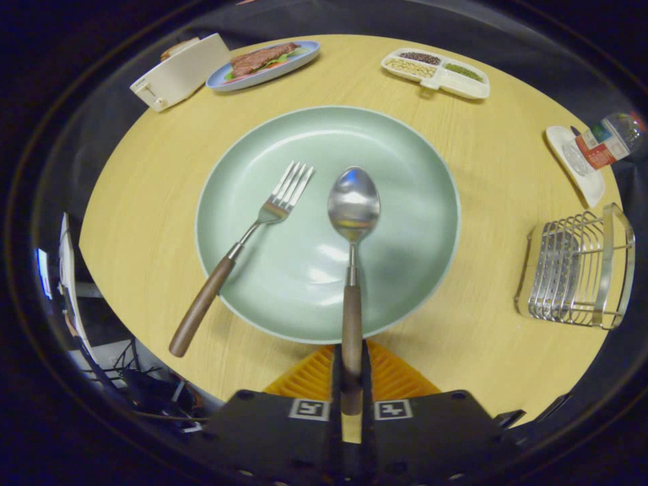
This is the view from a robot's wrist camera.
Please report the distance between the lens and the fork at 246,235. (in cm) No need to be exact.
Approximately 16cm

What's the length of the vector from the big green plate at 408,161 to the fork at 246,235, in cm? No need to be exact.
Approximately 14cm

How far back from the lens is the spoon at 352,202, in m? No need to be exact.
Approximately 0.15m

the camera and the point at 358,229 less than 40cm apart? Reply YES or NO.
YES

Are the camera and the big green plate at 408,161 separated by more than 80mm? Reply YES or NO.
YES

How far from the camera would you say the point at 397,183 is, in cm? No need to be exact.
Approximately 16cm

